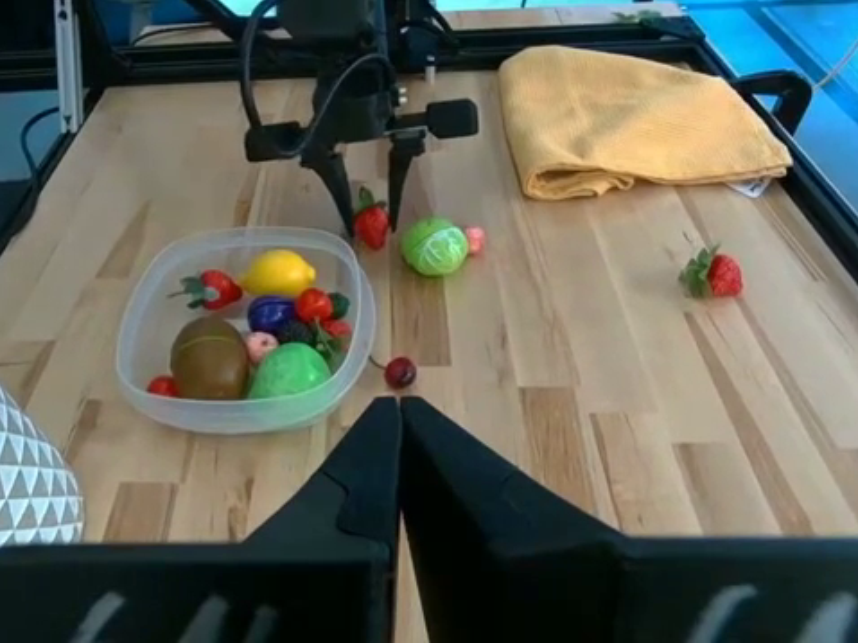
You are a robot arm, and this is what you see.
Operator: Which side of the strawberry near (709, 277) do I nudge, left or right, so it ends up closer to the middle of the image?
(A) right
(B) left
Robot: A
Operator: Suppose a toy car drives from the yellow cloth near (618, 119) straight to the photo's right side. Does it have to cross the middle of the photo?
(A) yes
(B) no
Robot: B
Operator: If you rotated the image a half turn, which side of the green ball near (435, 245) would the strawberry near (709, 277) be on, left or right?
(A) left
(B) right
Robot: A
